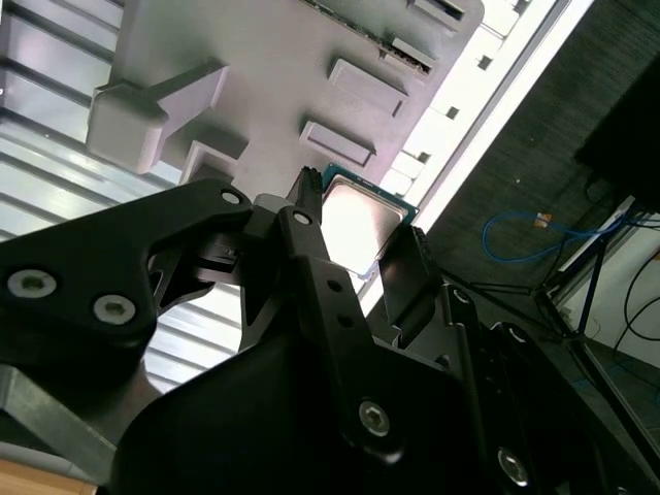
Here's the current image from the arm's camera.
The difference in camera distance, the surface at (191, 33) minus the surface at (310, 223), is 6.6 inches.
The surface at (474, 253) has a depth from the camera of 53.3 inches.
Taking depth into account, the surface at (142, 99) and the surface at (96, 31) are 6.4 inches apart.
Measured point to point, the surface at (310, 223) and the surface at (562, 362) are 70.3 inches apart.
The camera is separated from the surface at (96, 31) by 11.3 inches.
